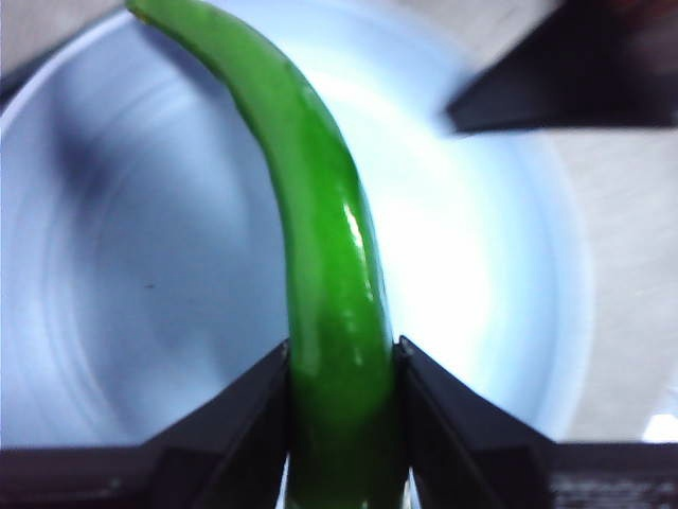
Camera-to-pepper @ (323, 256) range (cm)? Answer in JSON. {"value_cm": 11.0}
How far do you reckon the pepper @ (323, 256) is from the surface at (159, 56) (cm)? Answer in JSON. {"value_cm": 14.2}
Quick one: depth of the surface at (257, 483) (cm)? Answer in JSON. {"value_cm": 9.6}
Please report the distance between the lens and the surface at (363, 300). I need it in cm. Answer in JSON. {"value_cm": 10.9}
What is the distance between the surface at (489, 47) and the surface at (257, 483), measured point to point (cm)? Answer in JSON. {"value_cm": 33.5}
Work out how far the surface at (159, 56) is from the camera's viewpoint. I need it in cm. Answer in JSON. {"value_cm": 20.0}
Please tell me whether the surface at (489, 47) or the surface at (67, 443) is farther from the camera. Answer in JSON. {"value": "surface at (489, 47)"}
